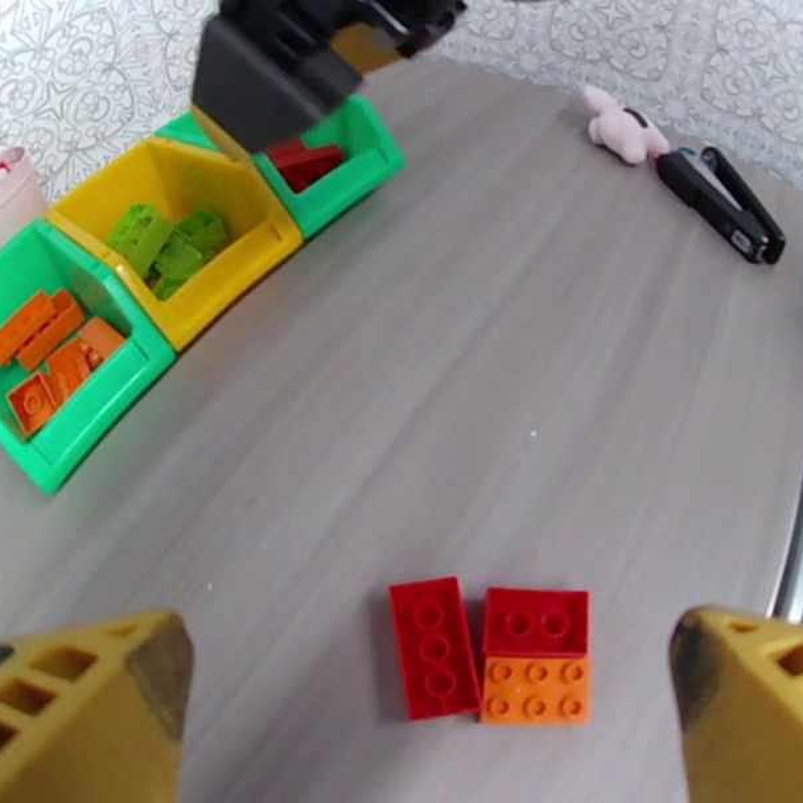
Based on this photo, does the square red brick at 535,620 appear right of the end effector?
Yes.
Right or left — which way should the gripper go to back away from the orange brick at 535,691?
left
From the gripper's fingertips, is the long red brick at 435,647 farther than 30 centimetres away in a straight line?
No.
Which vertical direction in the frame moves the gripper away from the orange brick at 535,691?
up
